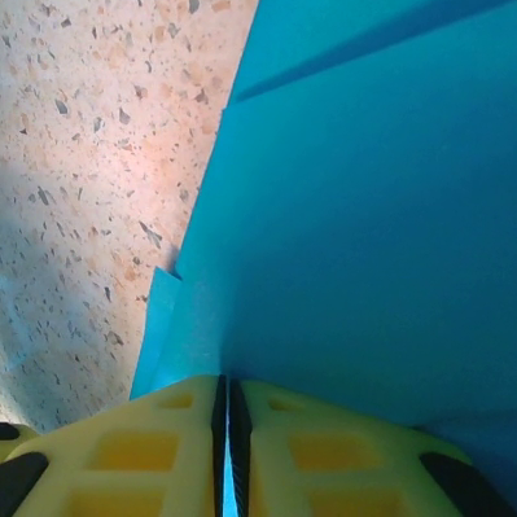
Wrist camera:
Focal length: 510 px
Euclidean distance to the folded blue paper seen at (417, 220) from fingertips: 5.2 cm
